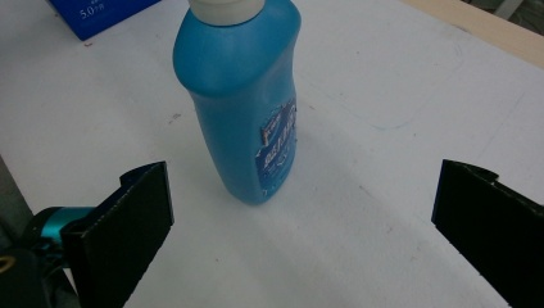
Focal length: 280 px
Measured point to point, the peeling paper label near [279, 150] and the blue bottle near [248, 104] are 7.2 cm apart.
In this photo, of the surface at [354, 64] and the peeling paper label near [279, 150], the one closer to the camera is the peeling paper label near [279, 150].
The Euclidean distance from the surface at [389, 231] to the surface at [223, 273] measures 14.6 cm.
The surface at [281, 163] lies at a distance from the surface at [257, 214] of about 5.8 cm.
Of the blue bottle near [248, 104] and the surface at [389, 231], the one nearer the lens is the blue bottle near [248, 104].
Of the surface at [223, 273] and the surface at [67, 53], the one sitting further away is the surface at [67, 53].
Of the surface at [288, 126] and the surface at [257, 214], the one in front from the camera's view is the surface at [288, 126].
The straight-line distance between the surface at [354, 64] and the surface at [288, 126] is 18.2 cm.
